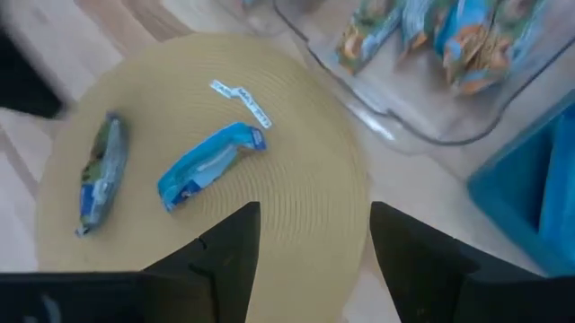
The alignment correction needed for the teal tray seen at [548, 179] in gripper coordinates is 194 mm to the right and 36 mm down.
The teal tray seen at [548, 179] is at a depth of 227 mm.
